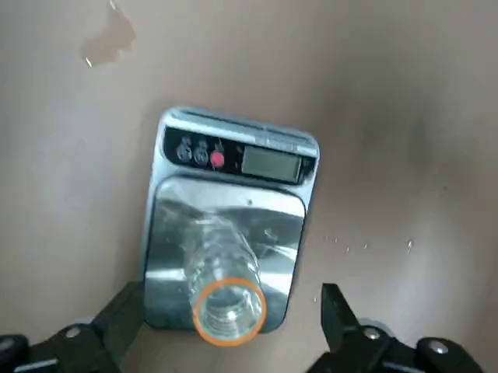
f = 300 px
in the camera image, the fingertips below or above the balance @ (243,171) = below
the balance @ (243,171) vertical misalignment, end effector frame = 5.3 cm up
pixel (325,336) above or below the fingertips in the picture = below
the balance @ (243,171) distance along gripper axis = 12.5 cm
